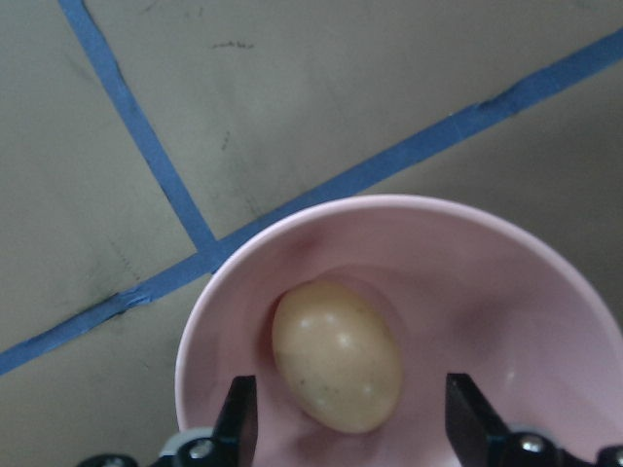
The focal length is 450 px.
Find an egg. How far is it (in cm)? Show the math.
Location: (336, 352)
Endpoints: (296, 287), (378, 425)
Span in the image = √((378 - 296)² + (425 - 287)²) = 161 px
Real span ≈ 5.7 cm
Depth = focal length · real span / span in the image = 450 · 5.7 / 161 = 15.9 cm
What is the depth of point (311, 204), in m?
0.182
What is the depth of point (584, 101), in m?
0.157
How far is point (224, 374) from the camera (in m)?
0.161
